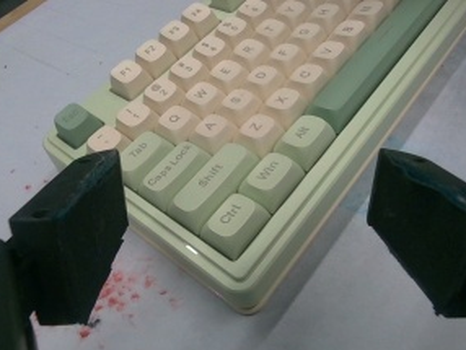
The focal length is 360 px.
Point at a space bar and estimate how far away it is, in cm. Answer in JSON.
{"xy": [341, 98], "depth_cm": 15.1}
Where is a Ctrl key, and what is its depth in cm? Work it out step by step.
Location: (233, 227)
Opposite edges: (216, 249), (252, 202)
Size in the image = √((252 - 216)² + (249 - 202)²) = 59 px
Actual size ≈ 2.1 cm
Depth = focal length · actual size / size in the image = 360 · 2.1 / 59 = 12.8 cm
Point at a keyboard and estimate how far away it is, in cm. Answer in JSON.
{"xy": [248, 109], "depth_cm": 16.1}
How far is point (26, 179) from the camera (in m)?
0.216
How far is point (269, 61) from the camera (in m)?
0.177
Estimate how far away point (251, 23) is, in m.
0.195
